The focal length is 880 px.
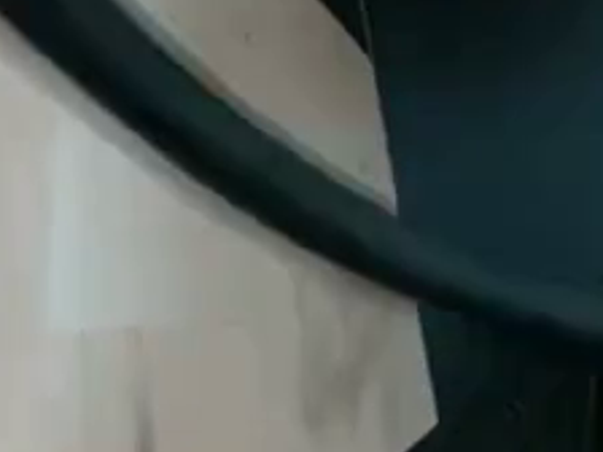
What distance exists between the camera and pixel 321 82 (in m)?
0.180

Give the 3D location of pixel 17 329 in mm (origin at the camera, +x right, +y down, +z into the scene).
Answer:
(-53, 20, 188)

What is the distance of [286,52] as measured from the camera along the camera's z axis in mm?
183

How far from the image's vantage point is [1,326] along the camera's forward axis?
0.189 m

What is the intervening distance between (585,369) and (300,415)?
3.92 inches

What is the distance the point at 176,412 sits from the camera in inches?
6.98

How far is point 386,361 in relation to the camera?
168 millimetres

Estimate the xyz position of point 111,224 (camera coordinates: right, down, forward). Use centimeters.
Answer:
(-3.6, -0.1, 18.6)

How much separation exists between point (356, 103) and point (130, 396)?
0.071 m

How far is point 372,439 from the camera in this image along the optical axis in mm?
167

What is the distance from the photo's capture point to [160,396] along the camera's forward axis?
0.178m

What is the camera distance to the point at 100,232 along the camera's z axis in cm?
18.7

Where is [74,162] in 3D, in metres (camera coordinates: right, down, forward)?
(-0.044, -0.013, 0.190)

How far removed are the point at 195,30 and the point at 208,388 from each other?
0.073m

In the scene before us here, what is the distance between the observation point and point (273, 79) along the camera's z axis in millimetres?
183
